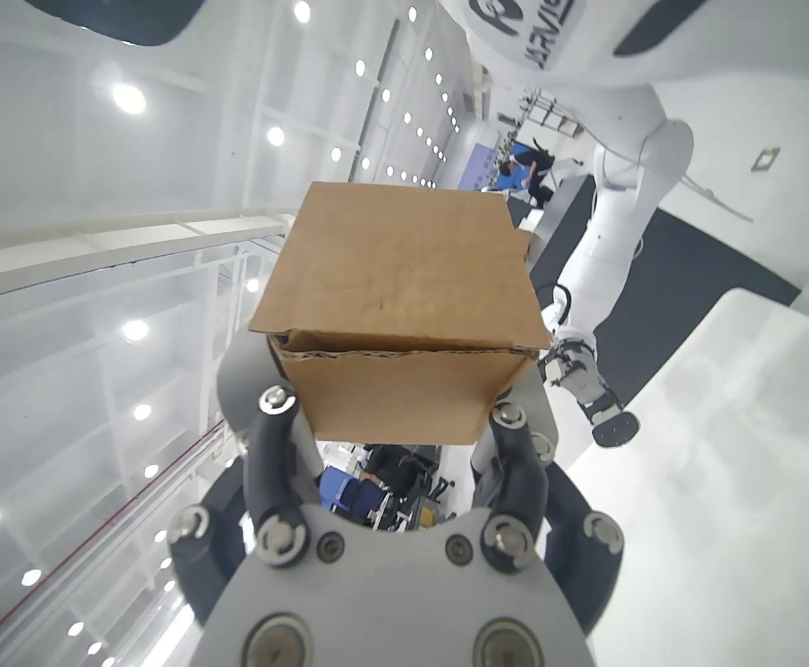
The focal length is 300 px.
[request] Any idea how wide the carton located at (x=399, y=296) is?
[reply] approx. 8.0 cm
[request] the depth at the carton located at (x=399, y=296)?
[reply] approx. 8.6 cm
